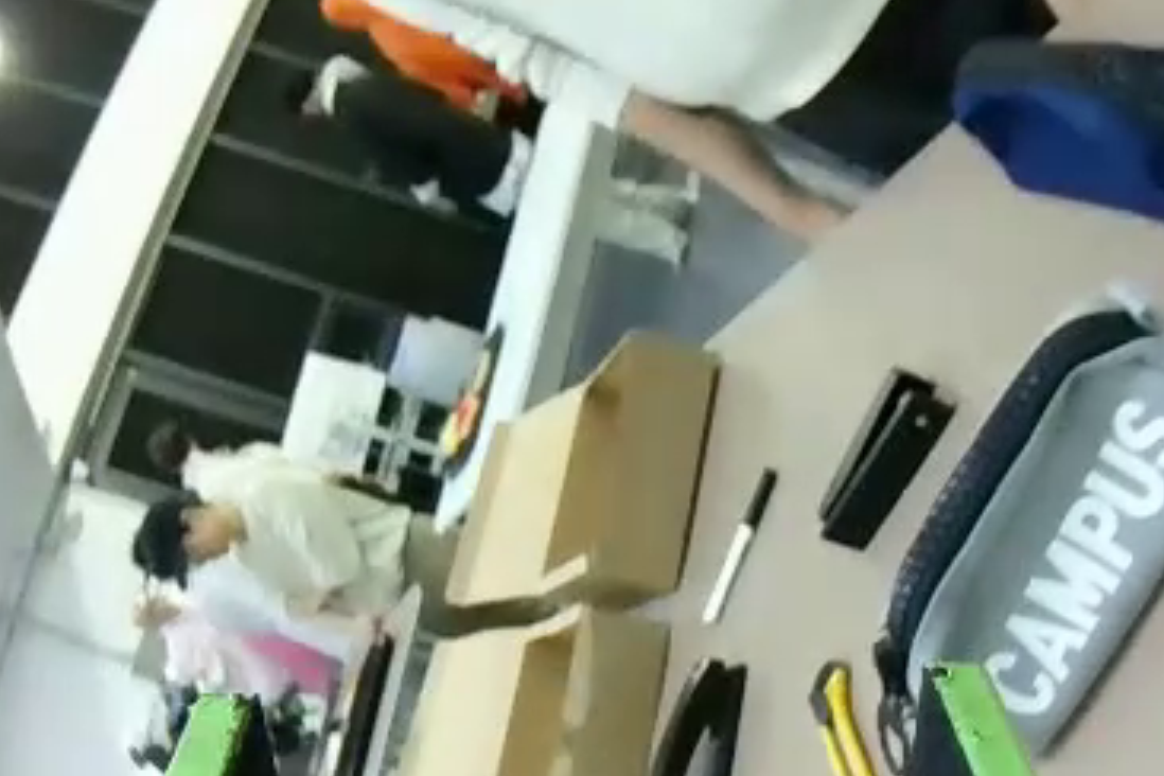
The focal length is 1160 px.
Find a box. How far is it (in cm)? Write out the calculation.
Position in the image: (574, 443)
Opposite edges: (561, 598), (609, 358)
Apparent size = sqrt((609 - 561)^2 + (598 - 358)^2) = 245 px
Physical size ≈ 24.3 cm
Depth = focal length * physical size / apparent size = 1160 * 24.3 / 245 = 115.1 cm
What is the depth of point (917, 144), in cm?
95.2
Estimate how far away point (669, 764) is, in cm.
86.0
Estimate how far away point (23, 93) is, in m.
5.287
